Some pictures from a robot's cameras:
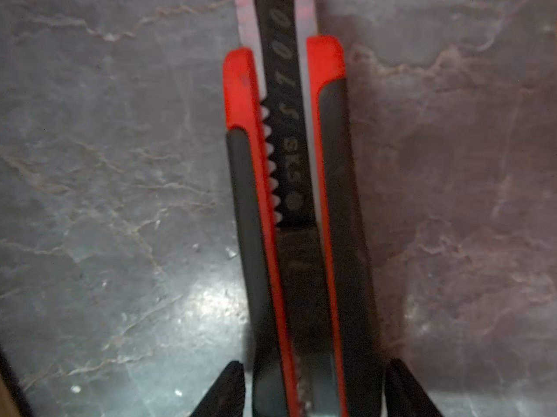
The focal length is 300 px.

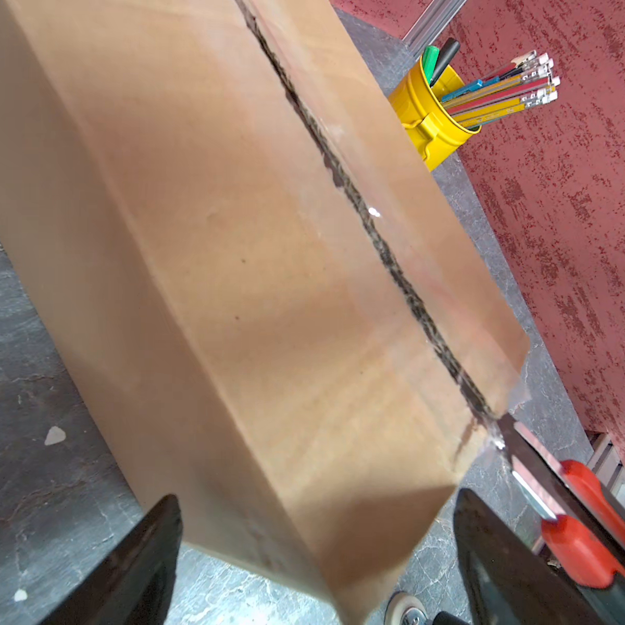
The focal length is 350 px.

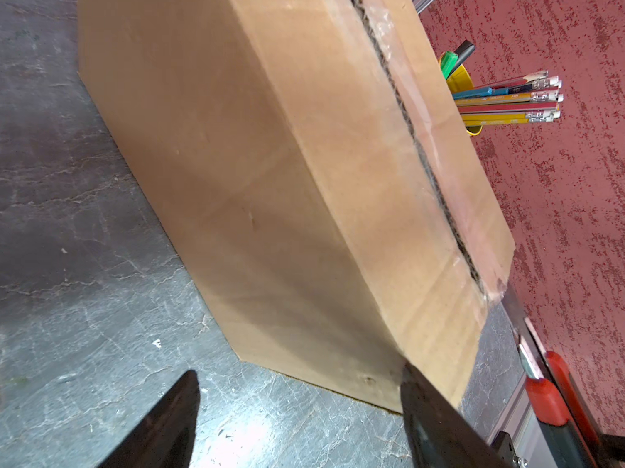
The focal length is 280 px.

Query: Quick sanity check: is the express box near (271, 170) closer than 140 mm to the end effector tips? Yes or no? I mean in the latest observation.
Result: yes
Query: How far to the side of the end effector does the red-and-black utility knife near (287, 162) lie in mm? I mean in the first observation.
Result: 5 left
